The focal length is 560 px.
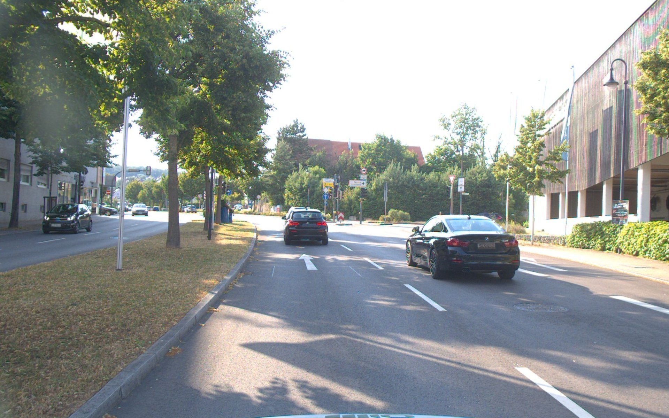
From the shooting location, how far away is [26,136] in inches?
269

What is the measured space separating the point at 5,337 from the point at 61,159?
1368 inches

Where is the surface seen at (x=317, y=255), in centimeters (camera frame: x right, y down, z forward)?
(-71, 155, 1823)

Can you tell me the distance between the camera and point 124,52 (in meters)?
7.37

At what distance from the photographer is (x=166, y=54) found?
7259 mm

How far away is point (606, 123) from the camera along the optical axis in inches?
1025

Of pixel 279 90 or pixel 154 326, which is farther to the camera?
pixel 279 90

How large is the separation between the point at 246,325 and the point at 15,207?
35.2m

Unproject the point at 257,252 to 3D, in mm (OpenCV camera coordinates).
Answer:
(-2775, 1509, 18968)

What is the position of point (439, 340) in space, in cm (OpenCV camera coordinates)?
(117, 151, 663)

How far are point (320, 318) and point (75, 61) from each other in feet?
14.7

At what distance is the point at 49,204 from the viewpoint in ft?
141

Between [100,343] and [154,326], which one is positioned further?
[154,326]

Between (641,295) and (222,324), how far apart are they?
7682 mm

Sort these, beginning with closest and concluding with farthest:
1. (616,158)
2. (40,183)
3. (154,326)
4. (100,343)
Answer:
(100,343) → (154,326) → (616,158) → (40,183)

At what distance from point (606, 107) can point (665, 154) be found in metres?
5.01

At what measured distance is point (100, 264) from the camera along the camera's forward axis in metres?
13.1

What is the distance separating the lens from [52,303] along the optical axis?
773cm

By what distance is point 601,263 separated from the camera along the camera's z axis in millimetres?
16023

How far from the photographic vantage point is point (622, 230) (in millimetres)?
20229

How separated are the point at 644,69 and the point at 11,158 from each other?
36187 mm

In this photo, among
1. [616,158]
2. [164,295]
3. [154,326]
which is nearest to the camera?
[154,326]

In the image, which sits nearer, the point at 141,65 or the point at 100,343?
the point at 100,343
